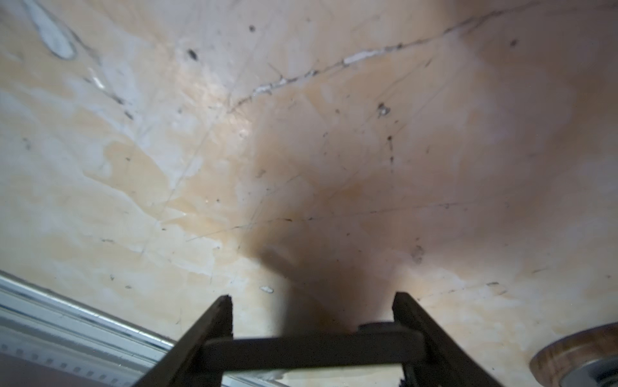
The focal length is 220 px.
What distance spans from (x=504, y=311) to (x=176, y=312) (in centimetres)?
20.3

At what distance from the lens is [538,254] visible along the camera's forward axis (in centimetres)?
9.9

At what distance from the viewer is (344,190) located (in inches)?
3.39

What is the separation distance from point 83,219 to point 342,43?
0.136m

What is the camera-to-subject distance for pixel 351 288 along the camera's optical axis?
0.120m

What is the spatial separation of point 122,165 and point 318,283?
0.103m

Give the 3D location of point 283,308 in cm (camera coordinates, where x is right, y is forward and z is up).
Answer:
(-1.8, 13.4, -7.0)

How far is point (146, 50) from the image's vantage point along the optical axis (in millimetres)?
64

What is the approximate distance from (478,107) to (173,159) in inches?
4.23

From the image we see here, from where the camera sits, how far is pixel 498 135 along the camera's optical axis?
0.234 feet

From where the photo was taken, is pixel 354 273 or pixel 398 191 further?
pixel 354 273

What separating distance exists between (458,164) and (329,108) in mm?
50

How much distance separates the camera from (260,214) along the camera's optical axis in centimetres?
9.5

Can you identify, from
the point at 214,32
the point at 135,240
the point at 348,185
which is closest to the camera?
the point at 214,32

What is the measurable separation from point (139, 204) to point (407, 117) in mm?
114

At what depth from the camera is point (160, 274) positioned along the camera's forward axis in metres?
0.123

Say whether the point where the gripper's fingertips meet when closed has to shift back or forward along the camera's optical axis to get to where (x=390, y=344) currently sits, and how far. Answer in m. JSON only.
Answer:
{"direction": "back", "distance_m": 0.031}

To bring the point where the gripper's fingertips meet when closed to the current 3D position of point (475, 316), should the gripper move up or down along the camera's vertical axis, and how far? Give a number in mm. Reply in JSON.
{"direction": "down", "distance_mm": 21}

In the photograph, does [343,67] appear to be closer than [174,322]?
Yes

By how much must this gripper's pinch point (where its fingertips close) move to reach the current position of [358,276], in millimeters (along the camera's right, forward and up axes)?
(25, 20, 7)

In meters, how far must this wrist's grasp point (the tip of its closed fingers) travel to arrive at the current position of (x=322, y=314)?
0.047

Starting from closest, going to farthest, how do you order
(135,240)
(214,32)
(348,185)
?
(214,32) → (348,185) → (135,240)

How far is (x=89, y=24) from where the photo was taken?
0.061 m

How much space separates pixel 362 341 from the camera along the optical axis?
63 mm

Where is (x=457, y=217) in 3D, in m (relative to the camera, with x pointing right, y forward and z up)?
(0.061, 0.090, -0.011)

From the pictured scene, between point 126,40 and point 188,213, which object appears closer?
point 126,40

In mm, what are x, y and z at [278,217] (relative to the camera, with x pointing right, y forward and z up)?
(-15, 95, -12)
